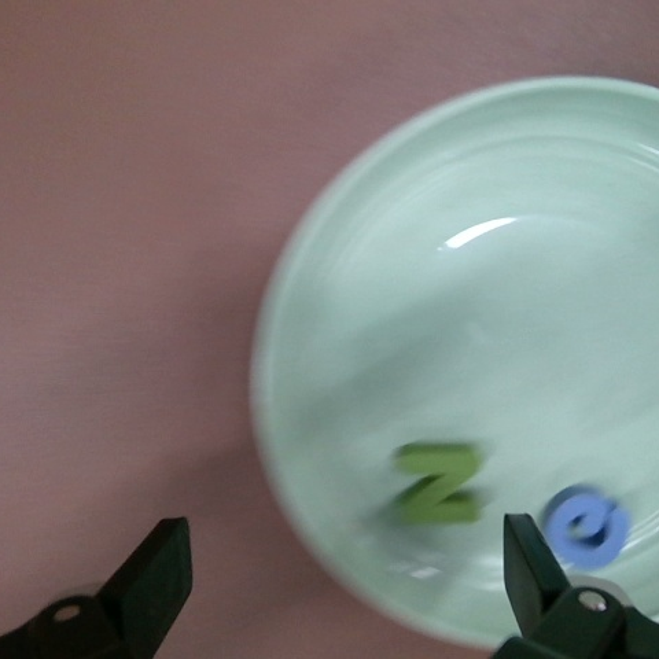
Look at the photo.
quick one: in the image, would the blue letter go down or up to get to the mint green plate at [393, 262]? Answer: up
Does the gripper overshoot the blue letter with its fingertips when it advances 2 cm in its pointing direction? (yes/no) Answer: no
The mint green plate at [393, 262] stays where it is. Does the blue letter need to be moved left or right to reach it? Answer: left
